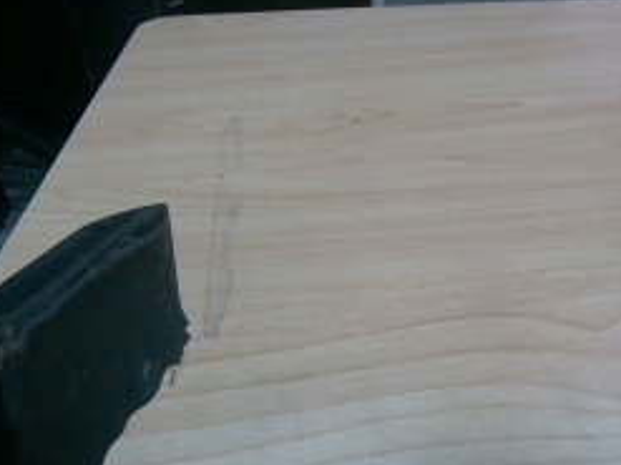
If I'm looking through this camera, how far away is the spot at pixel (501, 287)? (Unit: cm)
18 centimeters.
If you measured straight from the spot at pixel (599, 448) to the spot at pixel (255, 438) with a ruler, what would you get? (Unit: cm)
9 centimeters.
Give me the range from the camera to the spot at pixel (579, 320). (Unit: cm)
17 centimeters.
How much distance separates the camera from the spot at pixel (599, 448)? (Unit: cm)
13 centimeters.
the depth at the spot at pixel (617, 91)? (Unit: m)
0.30 meters.
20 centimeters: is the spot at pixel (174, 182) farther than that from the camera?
Yes.
